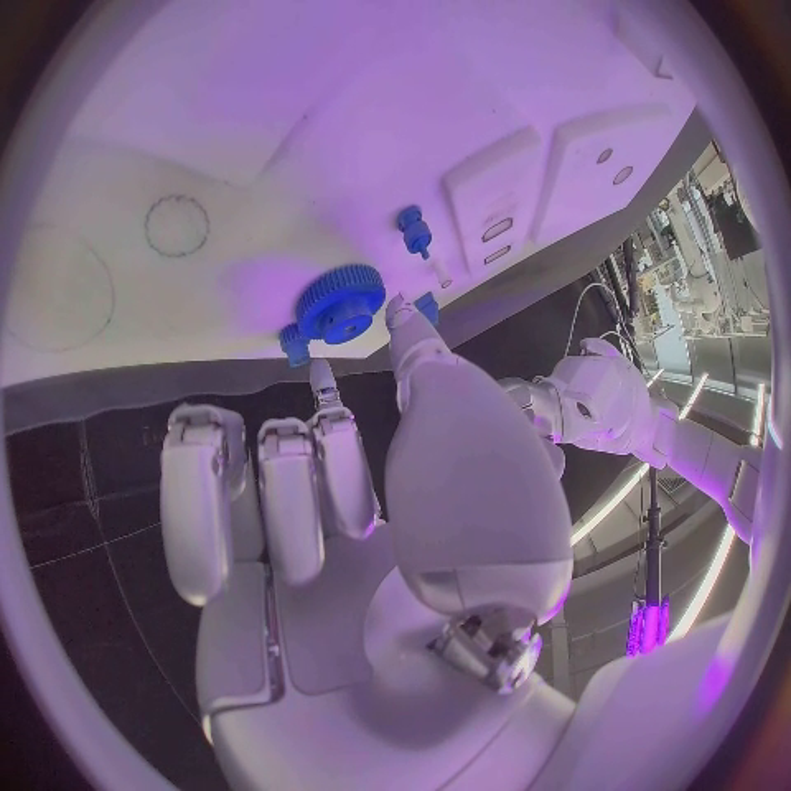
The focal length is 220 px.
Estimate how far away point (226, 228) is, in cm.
6.0
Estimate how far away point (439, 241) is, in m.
0.131
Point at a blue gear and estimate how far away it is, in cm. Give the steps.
Position in the image: (338, 305)
Edges: (296, 320), (384, 291)
Span in the image = sqrt((384 - 296)**2 + (320 - 291)**2) = 93 px
Actual span ~ 5.6 cm
Depth = focal length * actual span / span in the image = 220 * 5.6 / 93 = 13.2 cm
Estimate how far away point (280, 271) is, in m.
0.096
